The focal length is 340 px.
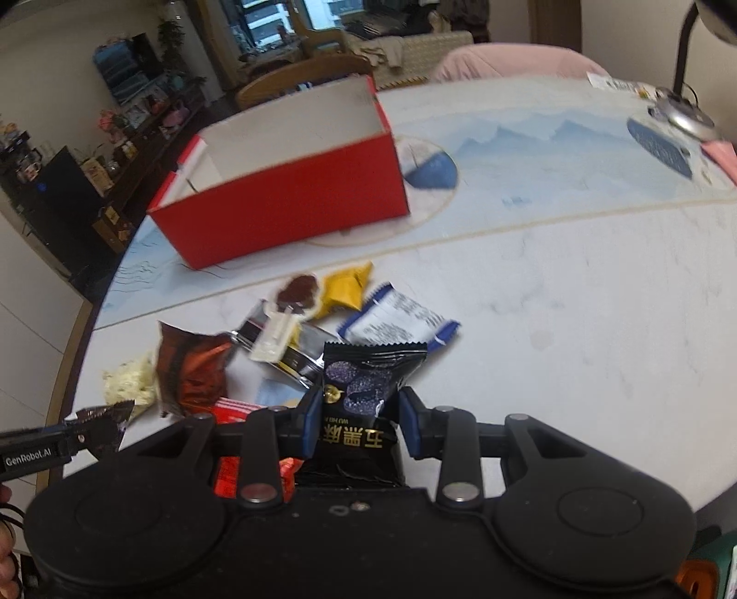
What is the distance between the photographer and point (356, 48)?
1.508 m

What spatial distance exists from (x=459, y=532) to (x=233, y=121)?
53.5 cm

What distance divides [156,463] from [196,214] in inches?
12.52

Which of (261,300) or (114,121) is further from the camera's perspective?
(114,121)

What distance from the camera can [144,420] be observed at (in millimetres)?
284

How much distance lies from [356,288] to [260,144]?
0.325 m

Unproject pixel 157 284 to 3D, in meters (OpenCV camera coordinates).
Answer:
(-0.276, -0.040, 0.403)

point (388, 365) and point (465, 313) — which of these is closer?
point (388, 365)

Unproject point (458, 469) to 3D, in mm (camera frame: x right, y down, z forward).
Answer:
(20, 33, 65)

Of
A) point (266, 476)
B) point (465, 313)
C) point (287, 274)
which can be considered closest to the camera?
point (266, 476)

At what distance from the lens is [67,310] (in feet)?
5.017

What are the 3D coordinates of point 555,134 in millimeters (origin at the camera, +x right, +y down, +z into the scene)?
(284, -264, 396)

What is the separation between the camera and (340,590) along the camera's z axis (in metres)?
0.035

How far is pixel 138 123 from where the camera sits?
2.566 m

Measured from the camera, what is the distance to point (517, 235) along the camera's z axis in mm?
304

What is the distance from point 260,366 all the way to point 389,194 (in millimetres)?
203

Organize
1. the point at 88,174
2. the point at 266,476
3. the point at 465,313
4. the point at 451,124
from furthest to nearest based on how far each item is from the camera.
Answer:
the point at 88,174 → the point at 451,124 → the point at 465,313 → the point at 266,476

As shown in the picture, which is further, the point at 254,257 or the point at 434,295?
the point at 254,257

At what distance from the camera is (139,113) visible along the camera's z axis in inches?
102.46

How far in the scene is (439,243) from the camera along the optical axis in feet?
1.055

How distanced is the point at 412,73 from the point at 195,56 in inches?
139.17

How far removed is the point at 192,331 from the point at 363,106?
0.373m

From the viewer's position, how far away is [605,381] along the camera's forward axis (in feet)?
0.681
